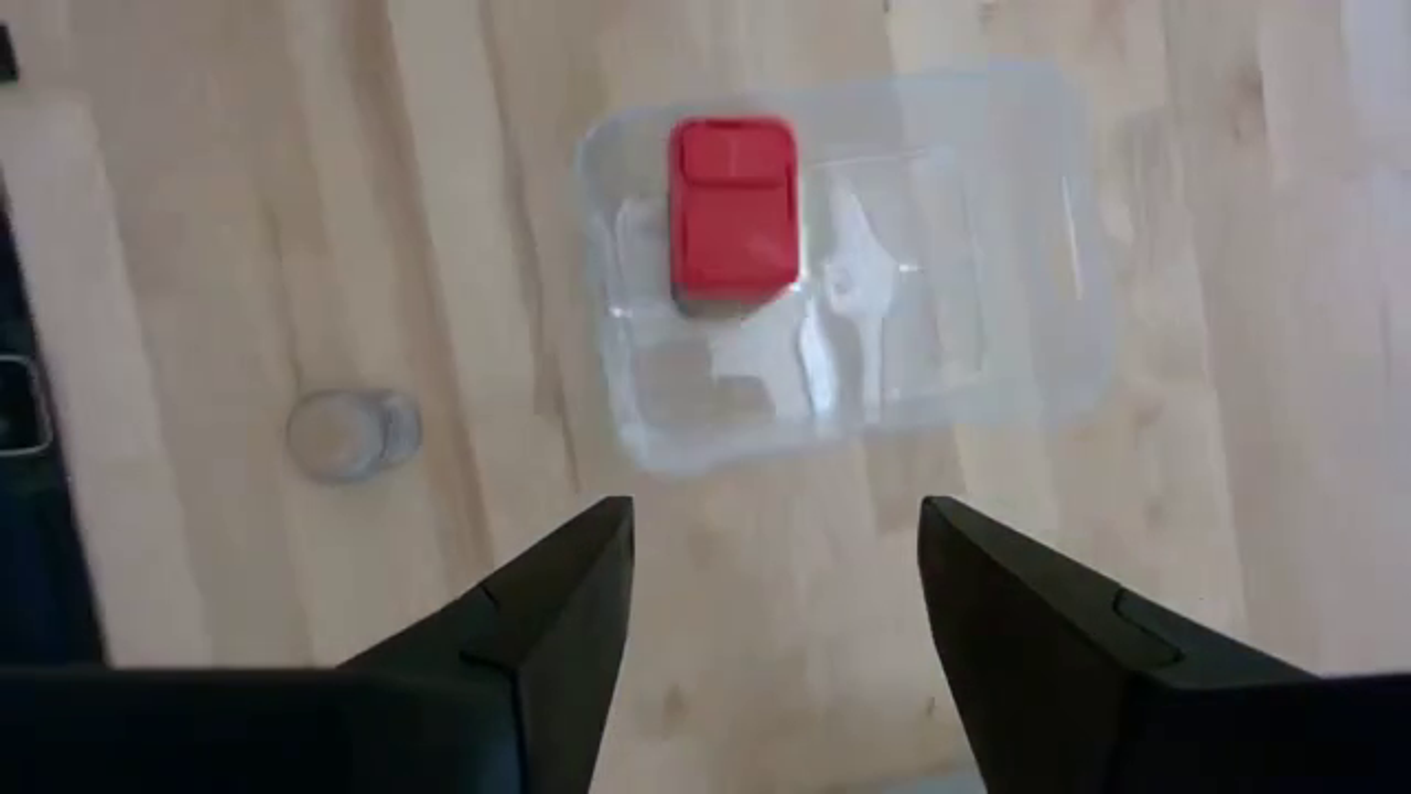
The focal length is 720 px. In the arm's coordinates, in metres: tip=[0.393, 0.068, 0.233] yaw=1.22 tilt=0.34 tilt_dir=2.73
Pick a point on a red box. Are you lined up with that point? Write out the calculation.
Red box: pixel (735, 208)
Spot straight below the gripper: (718, 427)
Gap right in the image: about 0.003 m
Gap up in the image: about 0.085 m
Image right, in the arm's axes = (cos(yaw), sin(yaw)) = (cos(1.22), sin(1.22)) = (0.344, 0.939)
Image up, in the arm's axes = (-sin(yaw), cos(yaw)) = (-0.939, 0.344)
Move = gap right * image right + gap up * image up = 0.003 * (0.344, 0.939) + 0.085 * (-0.939, 0.344) = (-0.079, 0.032) m
New position = tip + move = (0.393, 0.068) + (-0.079, 0.032) = (0.314, 0.100) m
Distance to move = sqrt((-0.079)^2 + 0.032^2) = 0.085 m
Lined up (within 0.02 m)? 0.085 >= 0.02, so no
